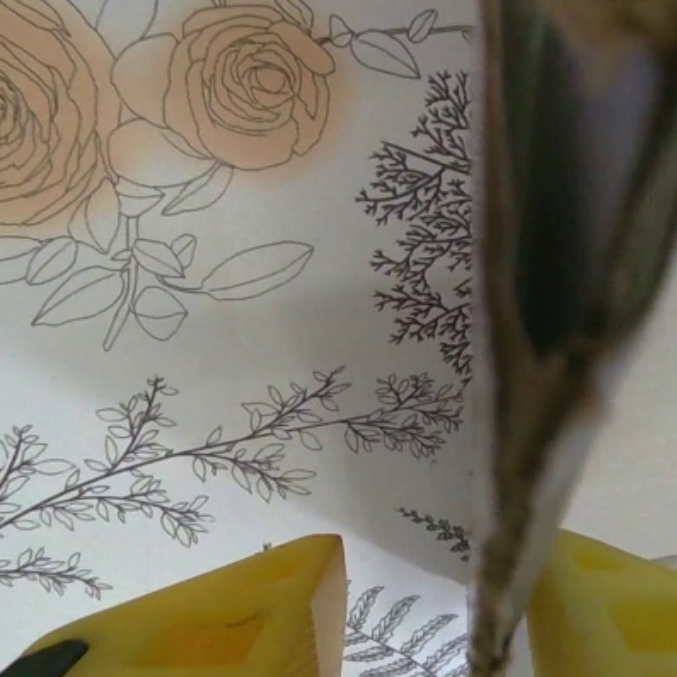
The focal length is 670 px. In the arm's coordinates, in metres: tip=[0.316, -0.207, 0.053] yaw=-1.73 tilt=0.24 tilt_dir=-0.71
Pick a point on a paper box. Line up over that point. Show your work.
Paper box: pixel (572, 219)
Going straight down, the gripper lands at: (409, 450)
Offset right in the image ≈ 0.028 m
Offset up in the image ≈ 0.044 m
Image right, in the arm's axes = (cos(yaw), sin(yaw)) = (cos(-1.73), sin(-1.73)) = (-0.159, -0.987)
Image up, in the arm's axes = (-sin(yaw), cos(yaw)) = (0.987, -0.159)
Move = offset right × image right + offset up × image up = 0.028 × (-0.159, -0.987) + 0.044 × (0.987, -0.159) = (0.039, -0.035) m
New position = tip + move = (0.316, -0.207) + (0.039, -0.035) = (0.355, -0.242) m
Distance to move = √(0.039² + (-0.035)²) = 0.052 m
Lined up to begin with (within 0.02 m)? 0.052 ≥ 0.02, so no
